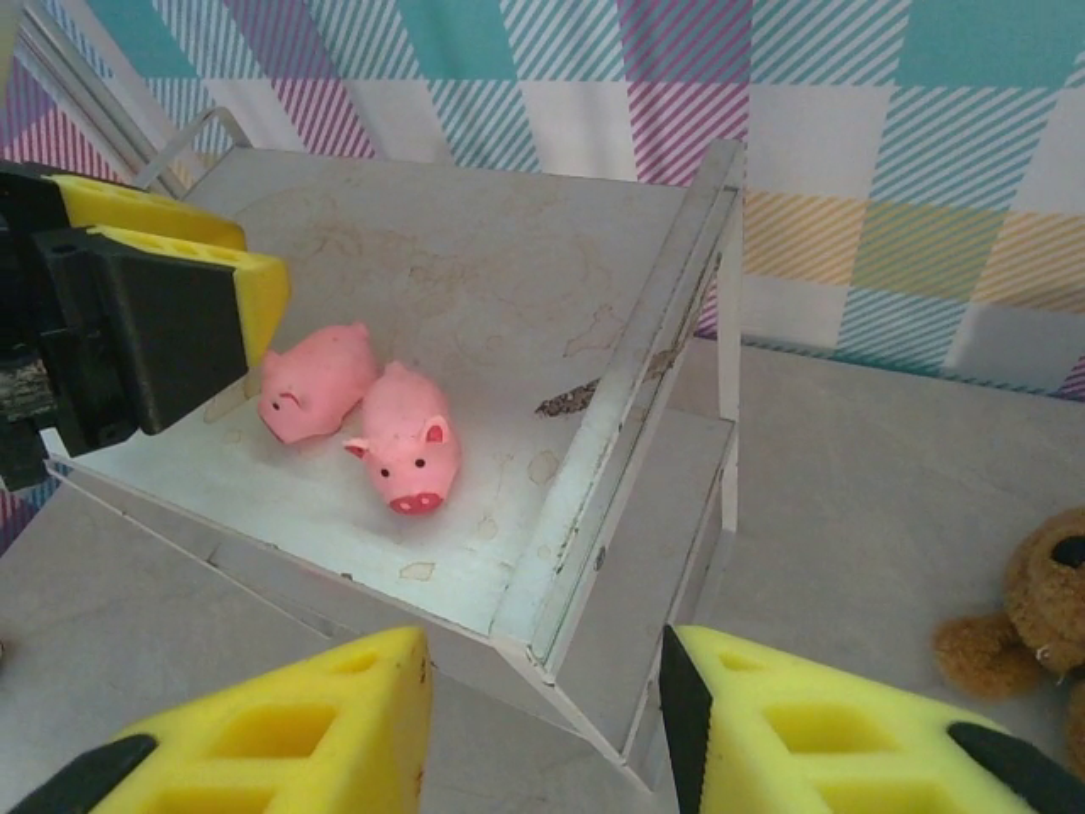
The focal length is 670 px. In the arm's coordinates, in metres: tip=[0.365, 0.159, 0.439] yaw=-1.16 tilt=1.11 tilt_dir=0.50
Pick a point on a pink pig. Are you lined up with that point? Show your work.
Pink pig: pixel (409, 445)
Spot straight below the gripper: below the image
Error right in the image: about -0.052 m
Error up in the image: about 0.085 m
Image right, in the arm's axes = (cos(yaw), sin(yaw)) = (cos(-1.16), sin(-1.16)) = (0.399, -0.917)
Image up, in the arm's axes = (-sin(yaw), cos(yaw)) = (0.917, 0.399)
Move = error right * image right + error up * image up = -0.052 * (0.399, -0.917) + 0.085 * (0.917, 0.399) = (0.057, 0.082) m
Goal = tip + move = (0.365, 0.159) + (0.057, 0.082) = (0.422, 0.241) m
Distance to move = sqrt(0.057^2 + 0.082^2) = 0.100 m
Lined up (within 0.02 m)? 0.100 >= 0.02, so no
